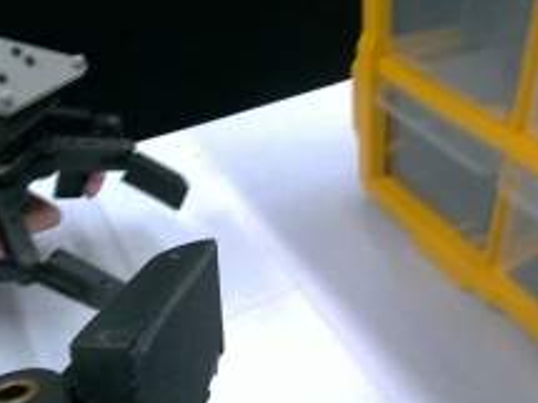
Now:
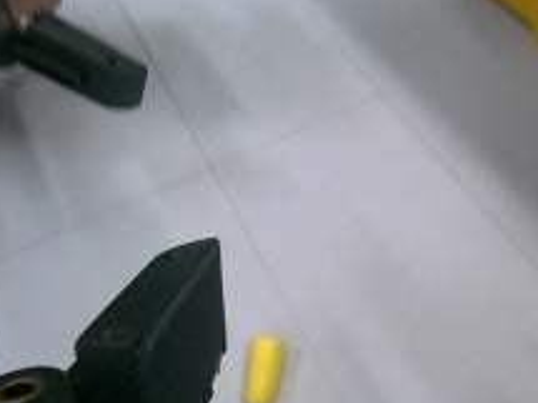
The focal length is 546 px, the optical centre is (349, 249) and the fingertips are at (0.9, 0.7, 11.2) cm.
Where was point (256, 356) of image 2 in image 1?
out of view
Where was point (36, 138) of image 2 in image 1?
[28, 319]
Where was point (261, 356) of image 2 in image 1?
out of view
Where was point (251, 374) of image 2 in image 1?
out of view
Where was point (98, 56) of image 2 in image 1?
[95, 278]
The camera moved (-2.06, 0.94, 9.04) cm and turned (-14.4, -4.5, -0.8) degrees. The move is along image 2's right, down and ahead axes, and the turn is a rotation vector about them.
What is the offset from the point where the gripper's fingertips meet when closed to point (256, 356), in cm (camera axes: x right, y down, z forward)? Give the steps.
In image 1: out of view, so can't triangulate
Depth ≈ 18.9 cm
Right of the camera = (x - centre x) × depth / focal length = (256 - 349) × 18.9 / 546 = -3.2 cm
Down from the camera = (y - centre y) × depth / focal length = (356 - 249) × 18.9 / 546 = 3.7 cm
Offset = (right, down, depth) - fingertips = (-3.2, 3.7, 18.9) - (0.9, 0.7, 11.2) = (-4.1, 3.0, 7.7) cm
Between the fingers? no
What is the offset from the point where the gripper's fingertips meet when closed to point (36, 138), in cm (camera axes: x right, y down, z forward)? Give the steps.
In image 1: (28, 319)
Lens distortion: small
Without the rotation = (28, 319) rotated by (14.4, 4.5, 0.8) degrees = (83, 177)
Parallax in x = 83 - 36 = 47 px
Pixels from centre = 83 - 349 = -266 px
Depth = (focal length × move right - pixels from centre × move ahead) / parallax = (546 × (-2.06) - (-266) × 9.04) / 47 = (-1124.76 - (-2404.64)) / 47 = 1279.88 / 47 = 27.2 cm
Right of the camera = (x - centre x) × depth / focal length = (36 - 349) × 27.2 / 546 = -15.6 cm
Down from the camera = (y - centre y) × depth / focal length = (138 - 249) × 27.2 / 546 = -5.5 cm
Offset = (right, down, depth) - fingertips = (-15.6, -5.5, 27.2) - (0.9, 0.7, 11.2) = (-16.5, -6.2, 16.0) cm
Between the fingers? no
